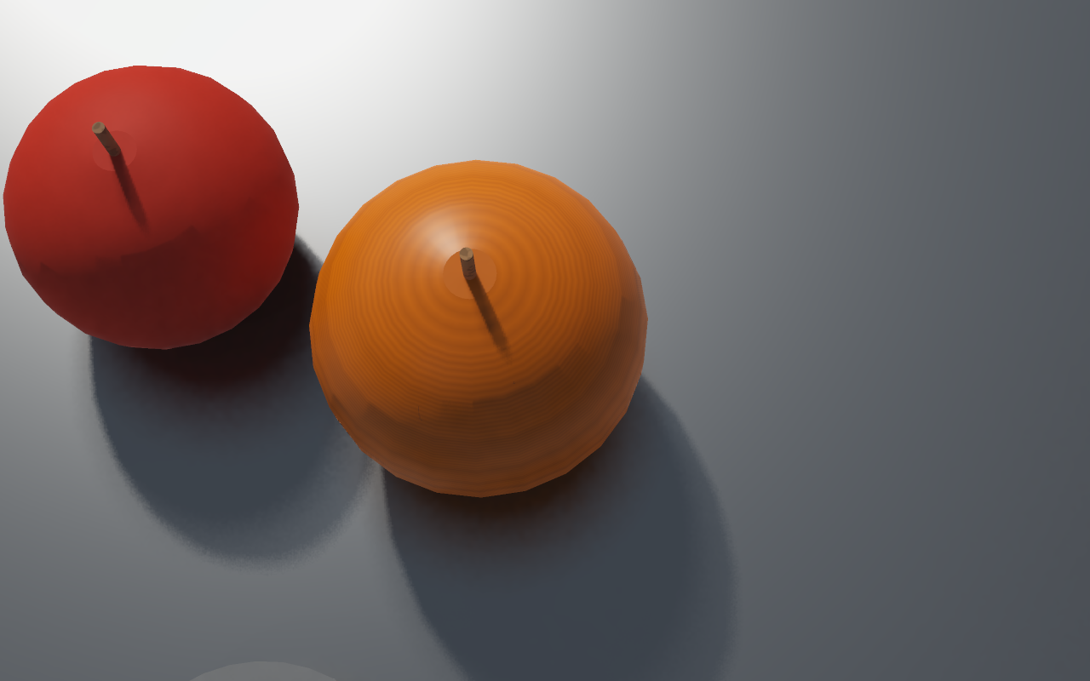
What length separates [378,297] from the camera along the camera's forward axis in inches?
10.16

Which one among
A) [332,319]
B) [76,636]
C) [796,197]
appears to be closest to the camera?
[332,319]

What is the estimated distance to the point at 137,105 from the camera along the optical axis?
27.8 cm

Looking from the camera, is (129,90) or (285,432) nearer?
(129,90)

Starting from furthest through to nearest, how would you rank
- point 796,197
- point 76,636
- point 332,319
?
1. point 796,197
2. point 76,636
3. point 332,319

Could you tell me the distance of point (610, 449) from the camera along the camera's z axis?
0.311 metres

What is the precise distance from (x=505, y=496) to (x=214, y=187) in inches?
3.71

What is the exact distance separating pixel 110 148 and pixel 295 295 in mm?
67

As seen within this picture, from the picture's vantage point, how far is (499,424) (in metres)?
0.257

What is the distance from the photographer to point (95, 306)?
10.99 inches

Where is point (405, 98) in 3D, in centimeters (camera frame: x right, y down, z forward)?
(-3.5, -6.1, 34.0)

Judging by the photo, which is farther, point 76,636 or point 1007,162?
point 1007,162

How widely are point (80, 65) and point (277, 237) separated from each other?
0.093m

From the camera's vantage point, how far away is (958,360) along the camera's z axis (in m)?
0.317

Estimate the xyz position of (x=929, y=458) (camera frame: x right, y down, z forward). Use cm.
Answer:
(8.8, 2.7, 31.0)

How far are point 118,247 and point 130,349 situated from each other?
5.4cm

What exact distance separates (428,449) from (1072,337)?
15.8cm

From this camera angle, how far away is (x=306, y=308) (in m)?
0.323

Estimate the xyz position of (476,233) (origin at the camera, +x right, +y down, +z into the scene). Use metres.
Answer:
(-0.013, -0.020, 0.259)

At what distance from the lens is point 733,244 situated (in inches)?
12.87

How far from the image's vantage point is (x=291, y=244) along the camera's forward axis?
0.986 feet

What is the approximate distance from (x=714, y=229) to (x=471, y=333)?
9.6 centimetres

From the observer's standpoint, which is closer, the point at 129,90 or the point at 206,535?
the point at 129,90
